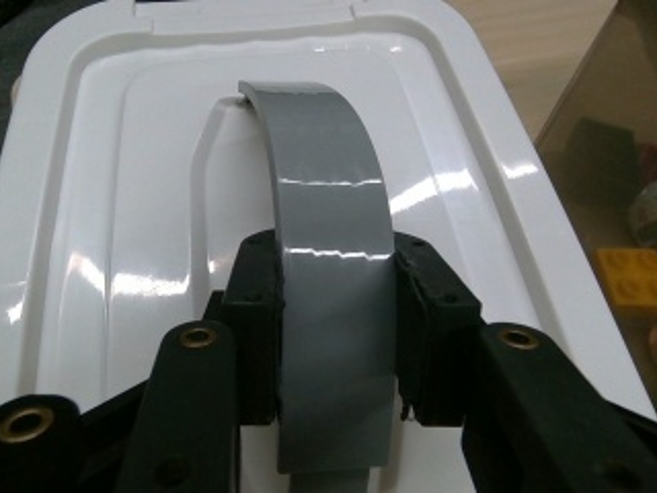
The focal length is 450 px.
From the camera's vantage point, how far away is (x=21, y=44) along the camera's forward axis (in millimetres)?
1184

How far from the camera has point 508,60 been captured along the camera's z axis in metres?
0.348

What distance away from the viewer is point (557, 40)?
1.200ft

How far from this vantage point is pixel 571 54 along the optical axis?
359 mm

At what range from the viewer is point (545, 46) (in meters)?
0.361

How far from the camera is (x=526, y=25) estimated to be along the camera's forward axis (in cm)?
37.1

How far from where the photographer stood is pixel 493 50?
0.352 meters

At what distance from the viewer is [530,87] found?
1.103ft
